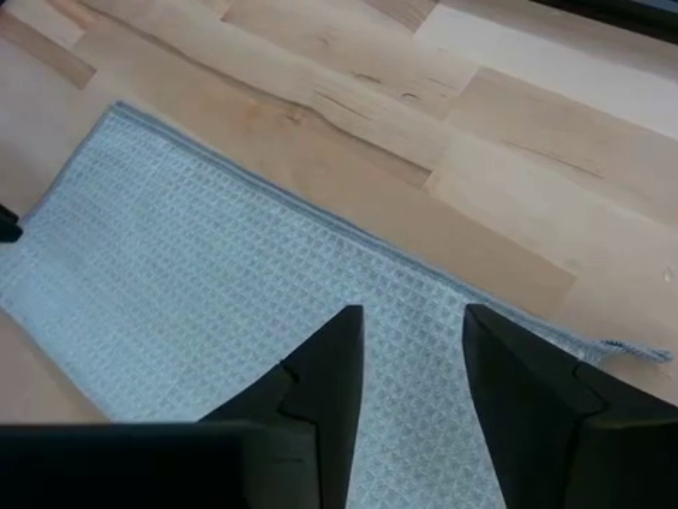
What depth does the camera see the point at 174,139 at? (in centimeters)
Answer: 34.7 cm.
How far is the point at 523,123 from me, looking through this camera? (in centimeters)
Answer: 24.9 cm.
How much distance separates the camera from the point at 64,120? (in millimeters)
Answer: 406 mm.
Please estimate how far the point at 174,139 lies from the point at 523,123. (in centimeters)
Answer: 24.4 cm.
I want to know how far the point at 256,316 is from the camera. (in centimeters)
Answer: 27.4 cm.
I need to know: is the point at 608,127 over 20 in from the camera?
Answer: No.
